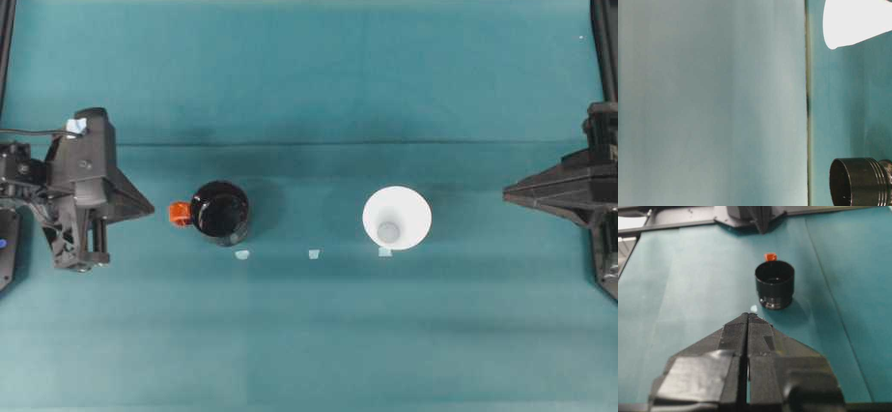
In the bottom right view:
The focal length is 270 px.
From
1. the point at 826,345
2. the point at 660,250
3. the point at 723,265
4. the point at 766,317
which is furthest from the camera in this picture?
the point at 660,250

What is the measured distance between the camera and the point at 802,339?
1.481 feet

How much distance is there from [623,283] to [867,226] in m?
0.638

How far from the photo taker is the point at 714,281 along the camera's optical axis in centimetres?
59.0

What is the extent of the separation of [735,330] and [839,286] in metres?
0.487

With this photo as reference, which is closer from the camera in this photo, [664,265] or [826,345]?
[826,345]

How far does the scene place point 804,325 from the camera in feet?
1.552

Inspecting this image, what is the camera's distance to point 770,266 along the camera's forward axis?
518mm

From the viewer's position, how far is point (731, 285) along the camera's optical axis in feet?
1.881

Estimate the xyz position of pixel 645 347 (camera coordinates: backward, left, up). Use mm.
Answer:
(-465, 201, -45)

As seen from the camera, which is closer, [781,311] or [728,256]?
[781,311]

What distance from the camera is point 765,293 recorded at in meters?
0.483

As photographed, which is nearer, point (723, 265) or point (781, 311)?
point (781, 311)

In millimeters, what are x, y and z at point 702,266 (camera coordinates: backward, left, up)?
(-639, 138, 133)

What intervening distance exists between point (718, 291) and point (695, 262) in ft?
0.461

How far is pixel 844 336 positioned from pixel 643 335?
356 mm

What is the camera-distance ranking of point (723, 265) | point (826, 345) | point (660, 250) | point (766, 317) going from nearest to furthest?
point (826, 345)
point (766, 317)
point (723, 265)
point (660, 250)

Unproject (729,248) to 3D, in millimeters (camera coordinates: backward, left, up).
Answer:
(-691, 80, 190)

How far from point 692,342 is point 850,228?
20.72 inches

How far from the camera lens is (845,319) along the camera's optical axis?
47.6 cm

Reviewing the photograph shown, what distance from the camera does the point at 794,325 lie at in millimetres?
477

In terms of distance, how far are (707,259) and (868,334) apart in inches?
16.41

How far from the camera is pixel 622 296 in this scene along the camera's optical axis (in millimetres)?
576
